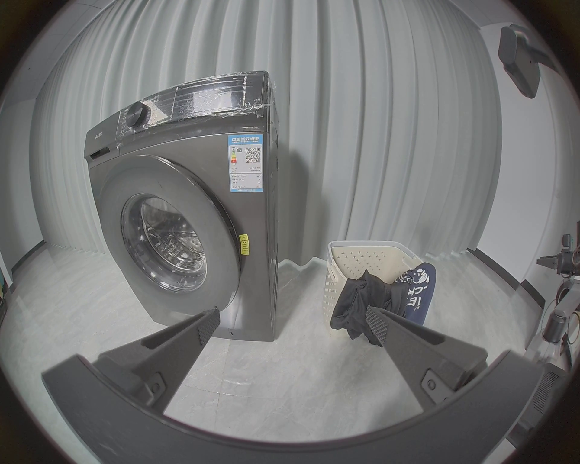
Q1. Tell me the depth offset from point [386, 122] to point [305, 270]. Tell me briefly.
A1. About 14.3in further away.

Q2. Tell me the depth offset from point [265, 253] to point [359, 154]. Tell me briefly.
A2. About 16.1in further away.

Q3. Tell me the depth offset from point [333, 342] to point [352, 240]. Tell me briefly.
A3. About 17.4in further away.

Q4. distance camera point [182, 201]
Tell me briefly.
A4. 10.5in from the camera.

